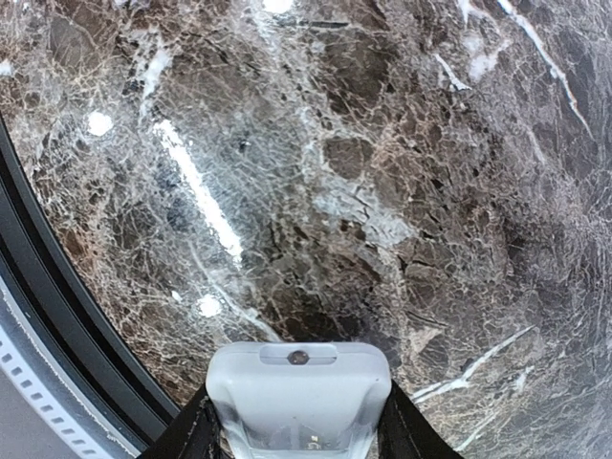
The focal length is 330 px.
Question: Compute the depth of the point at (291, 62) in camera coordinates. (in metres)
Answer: Roughly 0.104 m from the viewpoint.

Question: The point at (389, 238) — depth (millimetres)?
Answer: It's roughly 121 mm from the lens.

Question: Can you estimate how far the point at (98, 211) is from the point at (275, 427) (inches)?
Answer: About 4.2 in apart.

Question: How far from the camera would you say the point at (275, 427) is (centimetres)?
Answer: 7.7 cm.

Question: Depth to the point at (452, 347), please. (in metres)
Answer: Roughly 0.134 m.

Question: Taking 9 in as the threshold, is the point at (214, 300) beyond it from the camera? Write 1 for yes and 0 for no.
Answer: 0

